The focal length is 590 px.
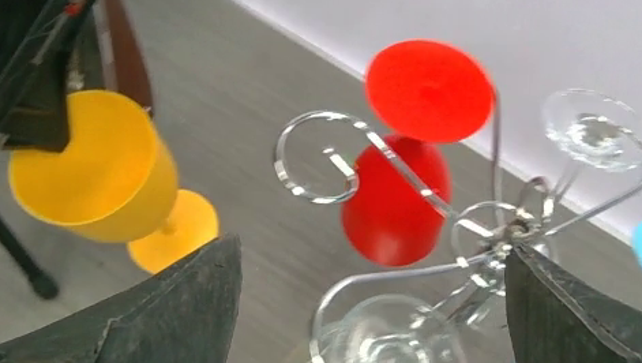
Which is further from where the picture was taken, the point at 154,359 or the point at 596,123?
the point at 596,123

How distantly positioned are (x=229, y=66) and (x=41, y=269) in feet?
1.165

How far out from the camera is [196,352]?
0.388 feet

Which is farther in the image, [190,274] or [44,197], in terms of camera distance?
[44,197]

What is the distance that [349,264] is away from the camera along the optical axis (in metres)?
0.651

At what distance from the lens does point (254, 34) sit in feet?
2.796

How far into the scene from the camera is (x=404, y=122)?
32.4 cm

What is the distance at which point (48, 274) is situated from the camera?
1.821 feet

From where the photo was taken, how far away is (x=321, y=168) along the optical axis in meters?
0.726

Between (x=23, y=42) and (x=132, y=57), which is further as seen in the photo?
(x=132, y=57)

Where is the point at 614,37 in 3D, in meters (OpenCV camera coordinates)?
(0.332, -0.163, 0.635)

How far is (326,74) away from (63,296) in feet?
1.461

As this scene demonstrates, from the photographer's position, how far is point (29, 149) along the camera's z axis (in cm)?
35.4

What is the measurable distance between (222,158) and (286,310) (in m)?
0.203

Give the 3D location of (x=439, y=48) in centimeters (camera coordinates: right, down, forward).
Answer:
(7.3, -8.1, 35.4)

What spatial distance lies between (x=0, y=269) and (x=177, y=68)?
327 mm

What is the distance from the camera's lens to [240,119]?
74.9 centimetres

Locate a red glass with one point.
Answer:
(395, 205)
